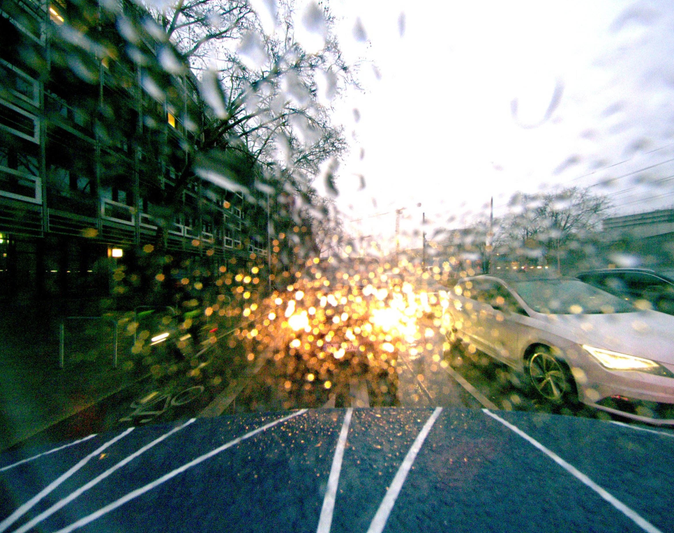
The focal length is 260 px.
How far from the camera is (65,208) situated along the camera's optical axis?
13925 millimetres

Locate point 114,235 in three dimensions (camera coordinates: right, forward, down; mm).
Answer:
(-13251, 16672, -1828)

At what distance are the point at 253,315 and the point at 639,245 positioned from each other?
172 feet

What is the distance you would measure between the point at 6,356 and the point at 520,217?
6886 cm

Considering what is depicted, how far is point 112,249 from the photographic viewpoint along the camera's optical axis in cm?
1698

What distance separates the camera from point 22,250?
51.6ft

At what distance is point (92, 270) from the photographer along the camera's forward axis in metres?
20.7

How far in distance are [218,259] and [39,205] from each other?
19010mm

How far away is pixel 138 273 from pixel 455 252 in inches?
2879

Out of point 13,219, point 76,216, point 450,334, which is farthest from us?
point 76,216

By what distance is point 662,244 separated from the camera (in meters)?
32.2

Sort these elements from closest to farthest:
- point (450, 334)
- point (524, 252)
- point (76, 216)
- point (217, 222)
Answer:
point (450, 334), point (76, 216), point (217, 222), point (524, 252)

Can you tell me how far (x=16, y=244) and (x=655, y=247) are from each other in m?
62.1

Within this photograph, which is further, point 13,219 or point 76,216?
point 76,216

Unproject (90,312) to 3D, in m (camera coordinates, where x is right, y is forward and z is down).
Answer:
(-10.04, 11.31, 1.90)

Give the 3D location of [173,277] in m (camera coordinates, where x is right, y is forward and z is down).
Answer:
(-14.33, 24.12, 1.05)

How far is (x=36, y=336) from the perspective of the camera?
24.3 feet

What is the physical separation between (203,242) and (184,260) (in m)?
3.52

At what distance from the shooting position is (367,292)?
531 centimetres

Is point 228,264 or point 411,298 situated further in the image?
point 228,264

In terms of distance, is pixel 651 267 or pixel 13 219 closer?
pixel 13 219

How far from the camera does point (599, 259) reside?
41.2m

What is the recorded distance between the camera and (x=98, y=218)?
47.5 ft
